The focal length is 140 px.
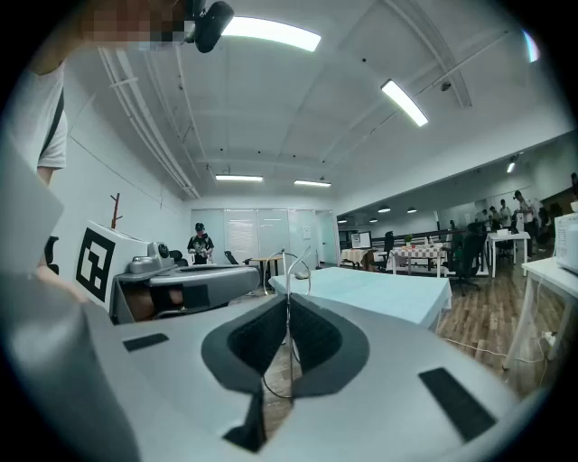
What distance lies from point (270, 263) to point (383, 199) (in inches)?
152.49

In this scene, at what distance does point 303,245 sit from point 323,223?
1472mm

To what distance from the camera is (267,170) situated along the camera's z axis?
4.215 m

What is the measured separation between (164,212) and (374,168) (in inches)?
227.47

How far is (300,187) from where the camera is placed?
16.595ft

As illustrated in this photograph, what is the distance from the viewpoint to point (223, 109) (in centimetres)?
196.9

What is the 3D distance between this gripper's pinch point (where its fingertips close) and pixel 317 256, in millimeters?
4951

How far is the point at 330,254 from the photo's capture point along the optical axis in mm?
5419

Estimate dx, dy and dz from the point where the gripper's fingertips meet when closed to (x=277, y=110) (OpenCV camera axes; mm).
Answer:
(-202, -2412, 2098)

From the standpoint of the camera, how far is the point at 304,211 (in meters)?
4.967

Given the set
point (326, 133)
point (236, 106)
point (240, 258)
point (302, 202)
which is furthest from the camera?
point (302, 202)

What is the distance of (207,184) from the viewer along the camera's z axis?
394.7 cm

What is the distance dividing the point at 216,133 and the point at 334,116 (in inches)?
105.82

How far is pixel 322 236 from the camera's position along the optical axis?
18.359 feet

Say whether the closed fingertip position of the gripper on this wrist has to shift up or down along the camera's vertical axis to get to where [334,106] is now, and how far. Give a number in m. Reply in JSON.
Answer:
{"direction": "up", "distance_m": 2.518}

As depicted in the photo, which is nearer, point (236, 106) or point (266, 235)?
point (236, 106)

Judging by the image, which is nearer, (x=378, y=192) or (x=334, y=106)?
(x=334, y=106)

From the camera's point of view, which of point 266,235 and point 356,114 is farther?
point 266,235

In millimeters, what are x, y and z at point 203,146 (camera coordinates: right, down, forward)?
(-2168, -2116, 2855)

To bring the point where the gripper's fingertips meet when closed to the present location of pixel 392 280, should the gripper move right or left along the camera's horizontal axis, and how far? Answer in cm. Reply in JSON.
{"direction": "right", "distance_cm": 75.5}

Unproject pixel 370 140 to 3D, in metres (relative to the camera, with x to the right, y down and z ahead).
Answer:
(2.214, -2.386, 2.953)

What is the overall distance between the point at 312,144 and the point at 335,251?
3.906 m

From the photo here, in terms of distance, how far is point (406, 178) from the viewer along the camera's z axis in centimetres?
269.4

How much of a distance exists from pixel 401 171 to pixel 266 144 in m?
3.605

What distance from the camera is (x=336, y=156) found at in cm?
386.4

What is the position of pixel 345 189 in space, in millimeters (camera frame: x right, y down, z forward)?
(2169, -1483, 4844)

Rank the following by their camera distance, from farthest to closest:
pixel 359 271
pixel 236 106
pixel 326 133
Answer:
pixel 326 133 → pixel 236 106 → pixel 359 271
